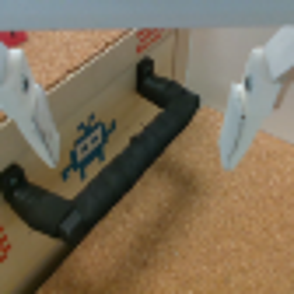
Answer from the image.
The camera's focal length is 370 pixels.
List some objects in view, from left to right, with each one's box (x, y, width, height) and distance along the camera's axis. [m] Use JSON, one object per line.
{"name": "red object", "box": [0, 32, 28, 17], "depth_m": 0.326}
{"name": "wooden drawer", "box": [0, 28, 189, 266], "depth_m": 0.366}

